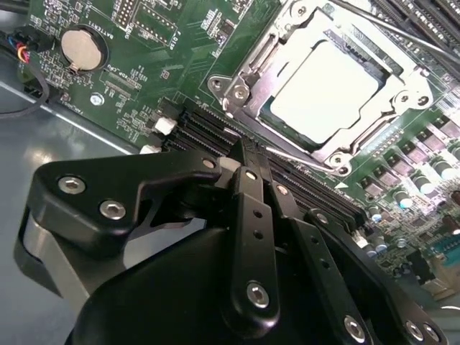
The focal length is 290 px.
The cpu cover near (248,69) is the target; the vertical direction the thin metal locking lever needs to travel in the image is up.
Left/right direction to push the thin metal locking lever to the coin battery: left.
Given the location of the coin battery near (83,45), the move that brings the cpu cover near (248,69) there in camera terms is 8 centimetres to the left, 1 centimetre up and 0 centimetres back.
